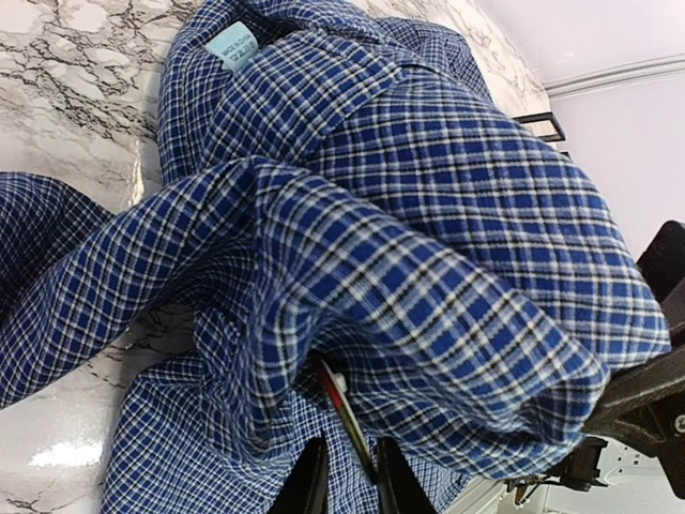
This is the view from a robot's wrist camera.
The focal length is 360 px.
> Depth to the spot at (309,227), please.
7.5 centimetres
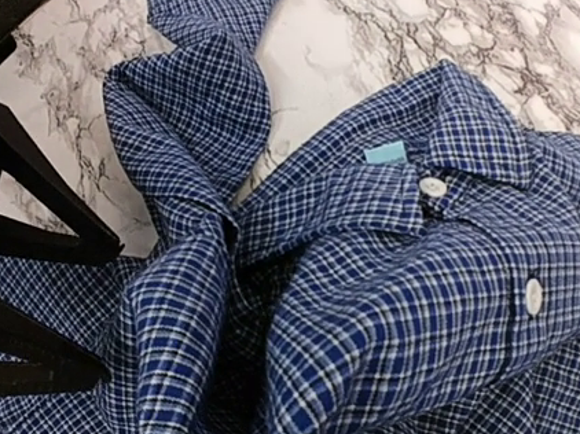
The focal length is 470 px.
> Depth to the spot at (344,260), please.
16.1 centimetres
